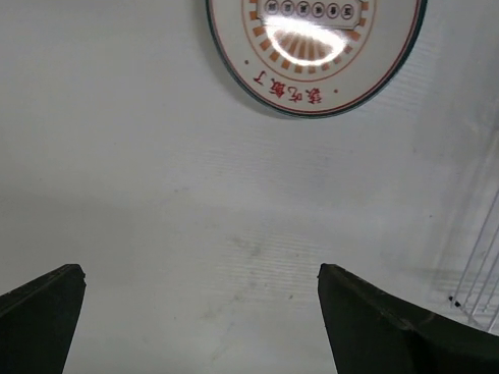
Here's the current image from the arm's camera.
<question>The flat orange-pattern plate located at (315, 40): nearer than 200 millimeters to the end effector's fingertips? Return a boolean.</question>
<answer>False</answer>
